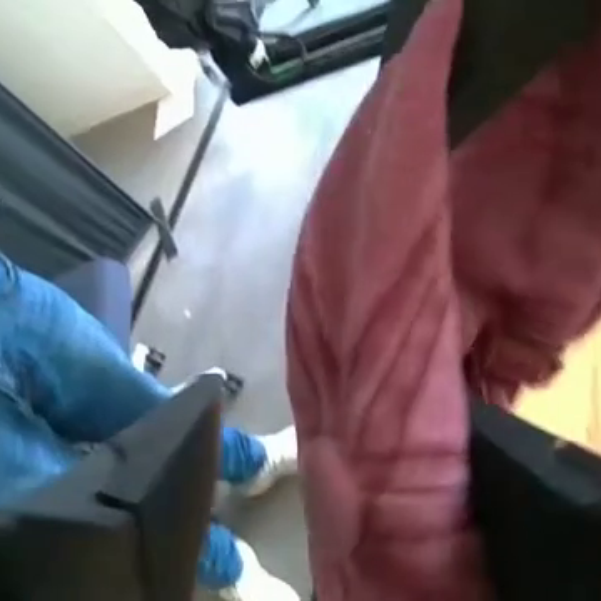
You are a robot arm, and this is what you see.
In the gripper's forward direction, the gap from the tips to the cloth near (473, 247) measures 2.0 centimetres.
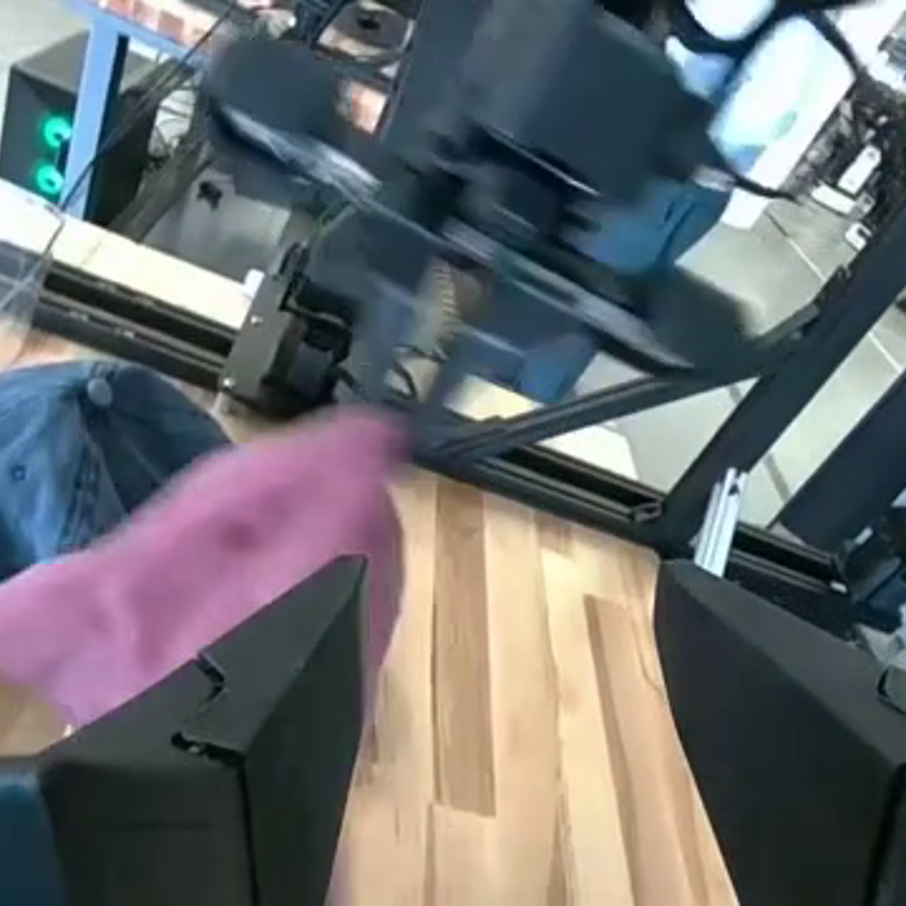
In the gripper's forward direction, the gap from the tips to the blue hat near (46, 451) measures 29.5 centimetres.
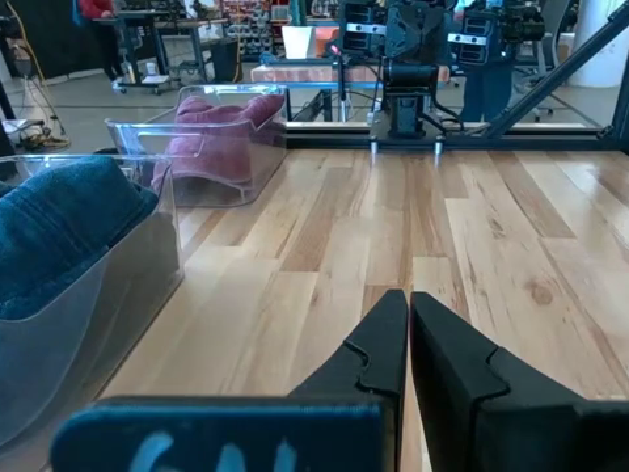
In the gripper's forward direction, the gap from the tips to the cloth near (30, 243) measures 12.6 centimetres.
